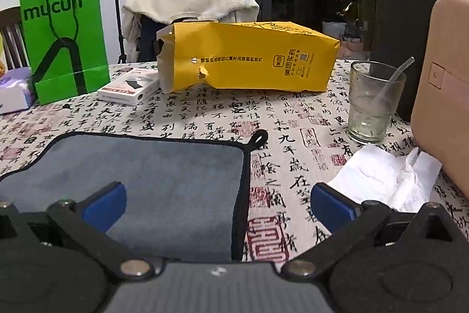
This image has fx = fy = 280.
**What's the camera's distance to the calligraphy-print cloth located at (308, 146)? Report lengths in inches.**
15.1 inches

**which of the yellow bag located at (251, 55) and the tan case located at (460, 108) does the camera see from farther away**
The yellow bag

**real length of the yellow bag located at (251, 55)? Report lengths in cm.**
33.9 centimetres

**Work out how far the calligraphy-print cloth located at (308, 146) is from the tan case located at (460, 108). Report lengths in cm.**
22.0 centimetres

